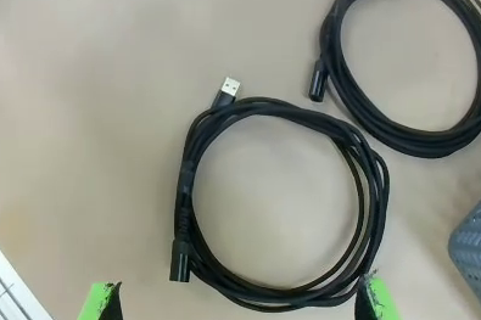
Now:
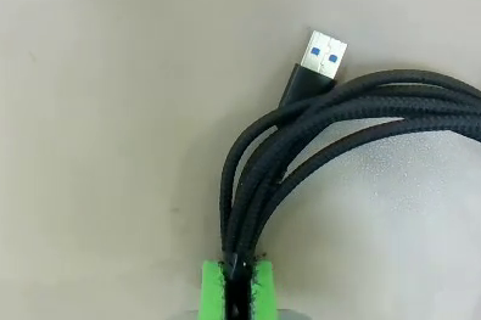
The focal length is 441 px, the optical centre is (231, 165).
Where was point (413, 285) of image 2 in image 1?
[268, 194]
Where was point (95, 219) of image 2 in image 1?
[112, 162]
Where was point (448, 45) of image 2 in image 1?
[269, 78]
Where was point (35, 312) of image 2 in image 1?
[69, 221]
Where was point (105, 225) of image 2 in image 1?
[116, 165]
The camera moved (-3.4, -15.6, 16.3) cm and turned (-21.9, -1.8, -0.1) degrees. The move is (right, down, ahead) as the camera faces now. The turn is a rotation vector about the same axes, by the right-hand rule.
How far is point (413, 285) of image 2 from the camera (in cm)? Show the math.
In image 1: (268, 194)
Lens distortion: too large to triangulate
Depth by eye ≈ 16.3 cm
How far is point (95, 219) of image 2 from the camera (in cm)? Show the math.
In image 1: (112, 162)
Lens distortion: too large to triangulate
Depth by eye ≈ 16.5 cm
